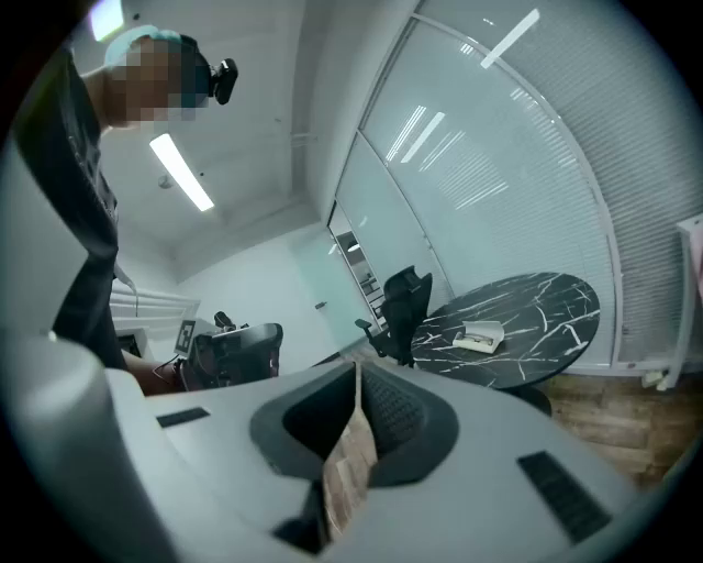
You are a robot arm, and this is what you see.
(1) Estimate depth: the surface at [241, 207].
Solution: 284.9 centimetres
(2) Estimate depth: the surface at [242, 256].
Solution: 264.1 centimetres
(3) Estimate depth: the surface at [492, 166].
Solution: 61.6 centimetres
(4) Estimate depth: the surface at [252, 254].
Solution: 270.2 centimetres
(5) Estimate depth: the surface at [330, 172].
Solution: 210.6 centimetres
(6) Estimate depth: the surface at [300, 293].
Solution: 277.7 centimetres
